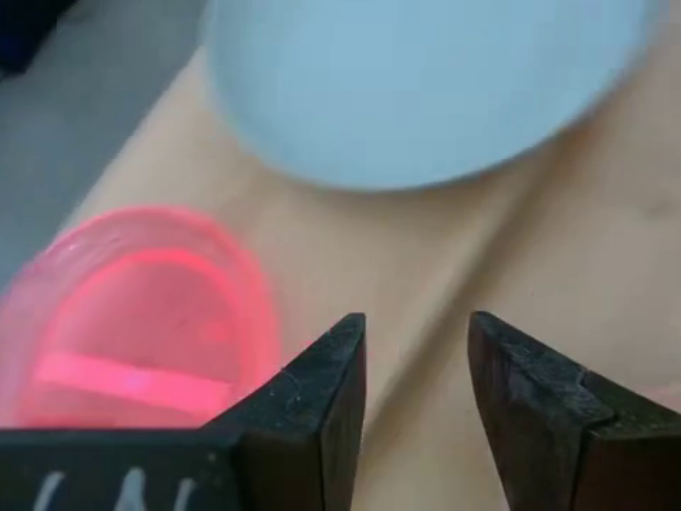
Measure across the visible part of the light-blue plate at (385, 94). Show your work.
Actual span ~ 14.8 cm
Edge pixels: (214, 95), (600, 95)
Span in the image = 600 - 214 = 386 px
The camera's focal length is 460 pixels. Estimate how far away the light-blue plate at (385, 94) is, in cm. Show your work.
Distance from the camera = focal length * actual span / span in the image = 460 * 14.8 / 386 = 17.6 cm
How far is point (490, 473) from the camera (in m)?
0.188
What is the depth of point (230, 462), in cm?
3.5
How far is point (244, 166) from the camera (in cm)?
21.4
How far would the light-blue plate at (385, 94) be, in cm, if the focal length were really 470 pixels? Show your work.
Distance from the camera = focal length * actual span / span in the image = 470 * 14.8 / 386 = 18.0 cm
